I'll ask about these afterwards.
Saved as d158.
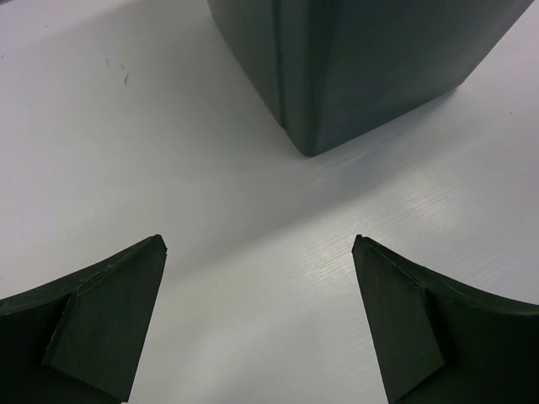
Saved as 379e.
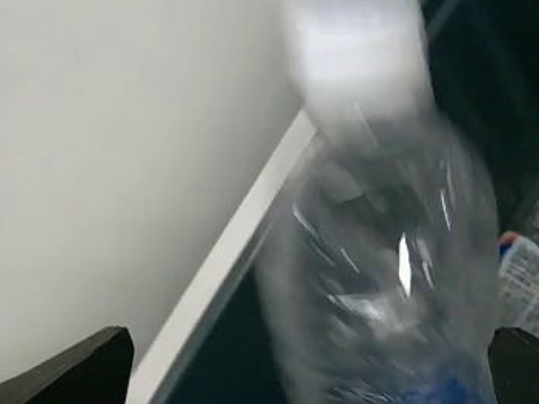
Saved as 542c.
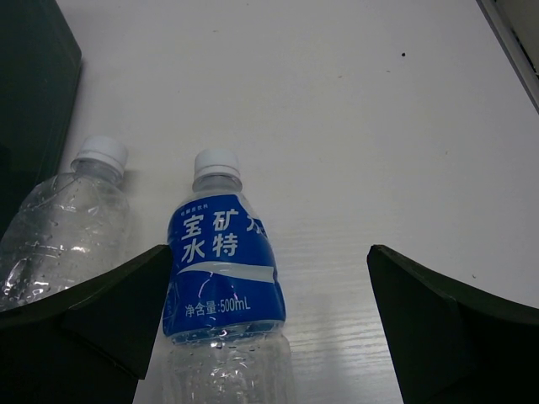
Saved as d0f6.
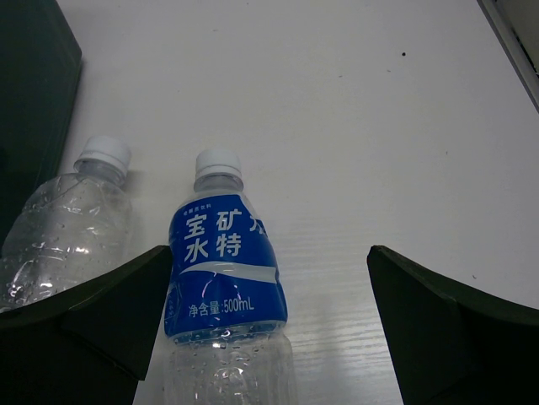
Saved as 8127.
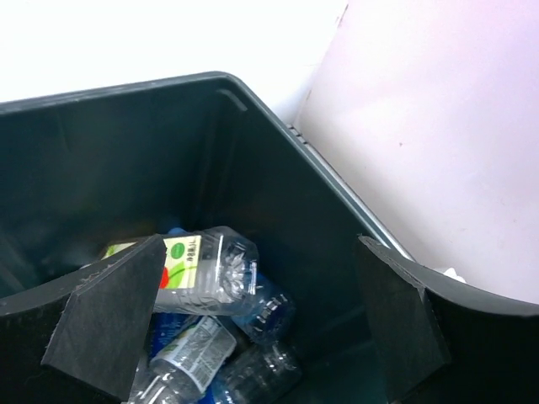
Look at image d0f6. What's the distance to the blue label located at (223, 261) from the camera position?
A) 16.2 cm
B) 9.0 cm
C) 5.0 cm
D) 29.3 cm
A)
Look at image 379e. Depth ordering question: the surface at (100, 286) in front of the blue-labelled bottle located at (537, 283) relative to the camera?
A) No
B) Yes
A)
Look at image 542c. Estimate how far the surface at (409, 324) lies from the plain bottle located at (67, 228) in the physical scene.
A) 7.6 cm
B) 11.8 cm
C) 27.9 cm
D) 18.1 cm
D)
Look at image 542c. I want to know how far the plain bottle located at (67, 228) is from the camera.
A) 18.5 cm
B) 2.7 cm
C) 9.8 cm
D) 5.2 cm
A)
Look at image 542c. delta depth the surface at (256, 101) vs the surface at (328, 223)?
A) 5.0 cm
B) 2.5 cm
A)
